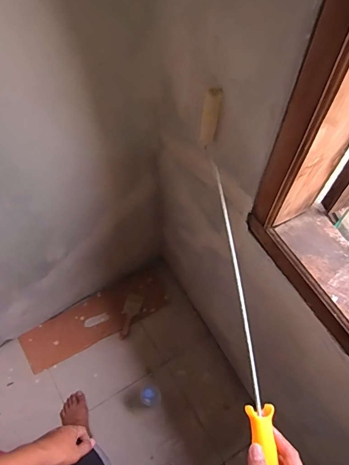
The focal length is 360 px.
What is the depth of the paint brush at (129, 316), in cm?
146.5
